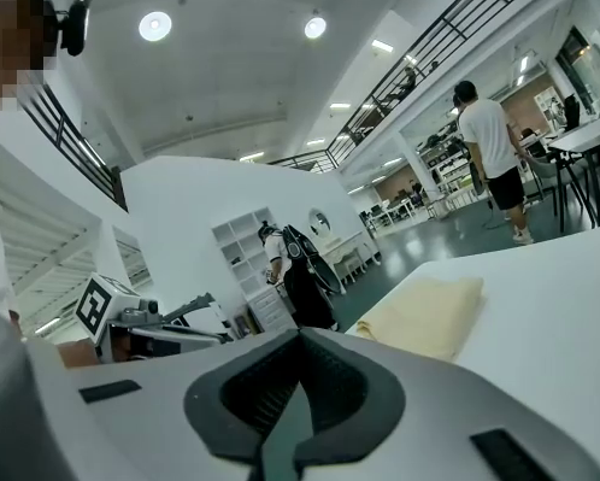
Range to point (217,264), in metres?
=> About 2.551m
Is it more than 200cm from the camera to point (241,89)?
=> Yes
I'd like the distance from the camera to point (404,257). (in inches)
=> About 119.4in
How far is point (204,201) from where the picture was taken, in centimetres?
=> About 273.9cm
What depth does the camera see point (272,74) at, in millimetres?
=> About 4421mm
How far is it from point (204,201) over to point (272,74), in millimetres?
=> About 4867mm
